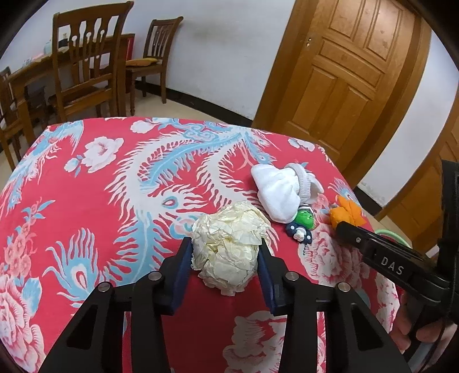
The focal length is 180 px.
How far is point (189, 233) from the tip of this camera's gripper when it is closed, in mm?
34

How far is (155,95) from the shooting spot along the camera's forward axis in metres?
1.62

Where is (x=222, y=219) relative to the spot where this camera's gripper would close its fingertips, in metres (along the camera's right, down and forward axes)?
(-0.002, -0.021, -0.025)

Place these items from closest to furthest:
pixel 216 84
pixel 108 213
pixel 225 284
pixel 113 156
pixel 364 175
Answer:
pixel 225 284, pixel 108 213, pixel 113 156, pixel 364 175, pixel 216 84

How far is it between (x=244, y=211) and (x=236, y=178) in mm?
91

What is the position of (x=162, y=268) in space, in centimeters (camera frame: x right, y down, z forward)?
(-3.2, 3.7, 8.2)

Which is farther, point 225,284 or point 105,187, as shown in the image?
point 105,187

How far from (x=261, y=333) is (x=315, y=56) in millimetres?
1554

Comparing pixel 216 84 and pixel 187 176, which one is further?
pixel 216 84

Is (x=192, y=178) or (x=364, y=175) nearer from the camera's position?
(x=192, y=178)

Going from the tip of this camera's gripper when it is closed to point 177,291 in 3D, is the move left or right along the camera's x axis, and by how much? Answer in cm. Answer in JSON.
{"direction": "left", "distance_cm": 2.2}

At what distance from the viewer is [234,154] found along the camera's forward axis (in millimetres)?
233

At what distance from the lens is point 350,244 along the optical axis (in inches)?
5.62

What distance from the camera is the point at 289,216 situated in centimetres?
15.6

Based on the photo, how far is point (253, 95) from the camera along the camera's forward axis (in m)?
1.20

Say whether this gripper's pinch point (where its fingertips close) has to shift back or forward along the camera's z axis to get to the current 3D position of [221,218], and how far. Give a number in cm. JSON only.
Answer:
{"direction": "back", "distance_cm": 2.5}

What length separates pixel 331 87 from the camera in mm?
986

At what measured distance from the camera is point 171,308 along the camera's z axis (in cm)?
6.1

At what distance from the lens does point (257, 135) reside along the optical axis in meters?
0.29

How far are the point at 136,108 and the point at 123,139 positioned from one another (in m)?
1.58

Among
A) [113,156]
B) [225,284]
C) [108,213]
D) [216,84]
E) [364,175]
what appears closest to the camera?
[225,284]

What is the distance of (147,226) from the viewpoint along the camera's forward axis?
0.14 metres

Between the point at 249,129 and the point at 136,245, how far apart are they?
25.4cm

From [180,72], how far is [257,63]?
0.76 m

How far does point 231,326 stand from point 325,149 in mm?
1562

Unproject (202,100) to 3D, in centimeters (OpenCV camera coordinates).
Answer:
(-20.9, -87.3, 144.0)

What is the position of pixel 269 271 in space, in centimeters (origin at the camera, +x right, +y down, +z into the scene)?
(2.2, 3.7, 8.1)
